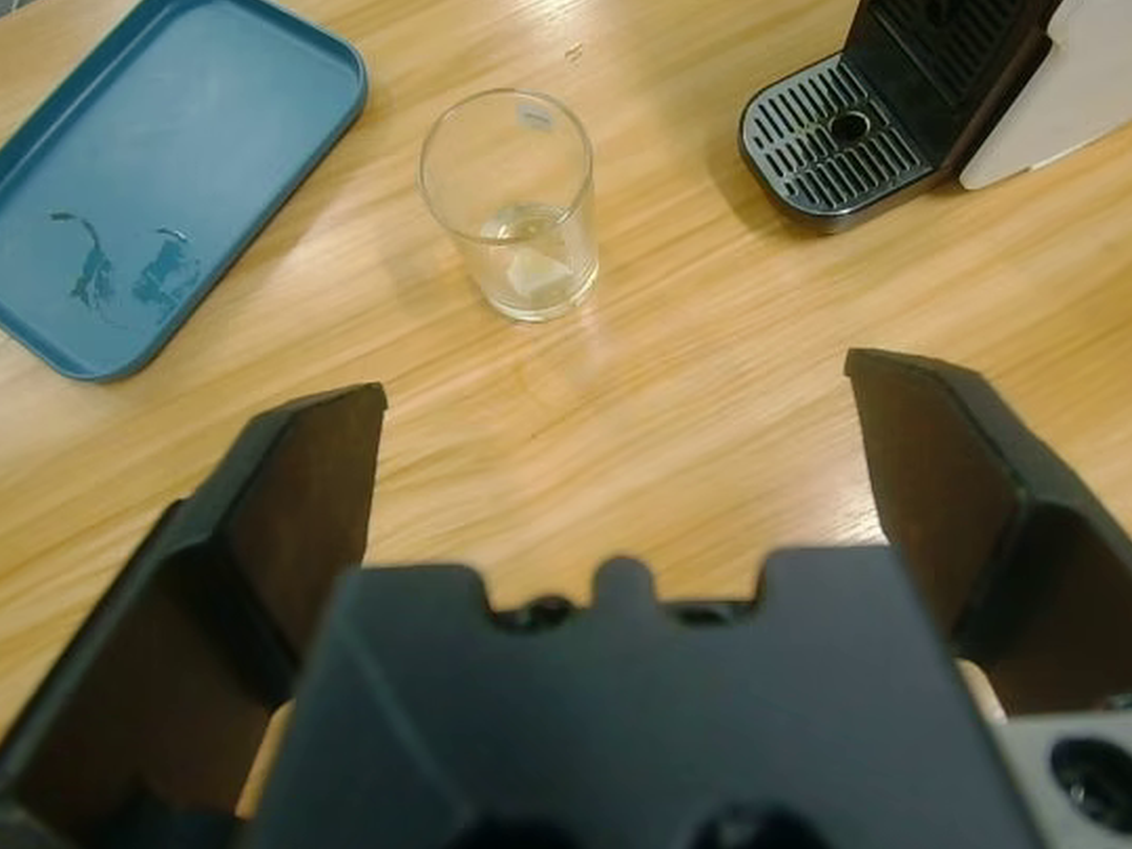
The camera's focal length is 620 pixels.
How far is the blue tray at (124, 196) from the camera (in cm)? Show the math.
Physical size ≈ 24.2 cm
Edges: (9, 331), (280, 11)
Size in pixels = √((280 − 9)² + (331 − 11)²) = 419 px
Depth = focal length × physical size ÷ size in pixels = 620 × 24.2 ÷ 419 = 35.8 cm
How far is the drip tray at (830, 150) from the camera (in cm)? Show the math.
Physical size ≈ 7.4 cm
Edges: (766, 185), (884, 105)
Size in pixels = √((884 − 766)² + (185 − 105)²) = 143 px
Depth = focal length × physical size ÷ size in pixels = 620 × 7.4 ÷ 143 = 32.1 cm
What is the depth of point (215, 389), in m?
0.326
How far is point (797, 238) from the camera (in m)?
0.331
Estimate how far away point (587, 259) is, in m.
0.300
